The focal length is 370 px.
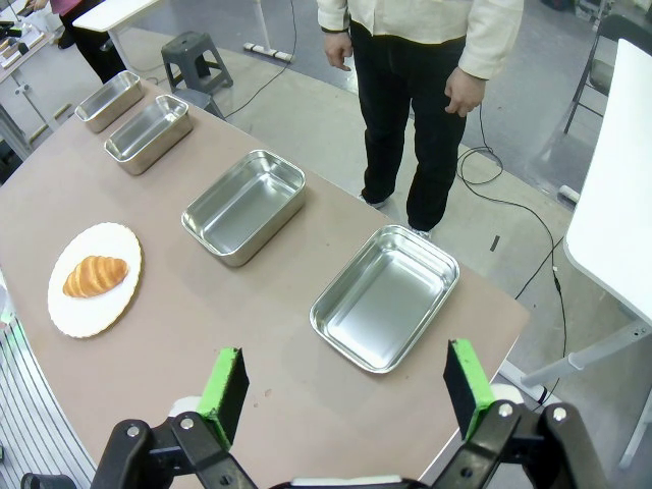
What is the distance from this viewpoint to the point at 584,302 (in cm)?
131.4

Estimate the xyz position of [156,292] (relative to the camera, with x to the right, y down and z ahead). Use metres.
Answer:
(-0.271, 0.065, 0.541)

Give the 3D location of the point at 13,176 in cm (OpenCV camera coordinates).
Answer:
(-89.5, -21.5, 76.4)

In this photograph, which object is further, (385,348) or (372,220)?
(372,220)

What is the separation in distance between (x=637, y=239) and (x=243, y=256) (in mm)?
687

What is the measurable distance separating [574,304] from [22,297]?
184.4cm

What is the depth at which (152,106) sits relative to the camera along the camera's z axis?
717mm

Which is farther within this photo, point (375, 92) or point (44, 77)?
point (44, 77)

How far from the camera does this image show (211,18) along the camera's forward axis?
2913 mm

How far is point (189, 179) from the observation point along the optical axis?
2.129 ft

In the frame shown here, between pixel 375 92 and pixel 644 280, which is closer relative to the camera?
pixel 644 280

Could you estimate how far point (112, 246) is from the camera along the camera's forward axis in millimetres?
584

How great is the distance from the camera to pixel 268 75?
229.8 cm

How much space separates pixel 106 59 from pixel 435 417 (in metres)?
2.223

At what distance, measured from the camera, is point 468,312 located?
48.2 centimetres

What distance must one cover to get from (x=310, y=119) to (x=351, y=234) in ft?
5.414

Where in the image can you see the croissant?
(94, 275)

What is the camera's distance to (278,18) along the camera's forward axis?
2.725m
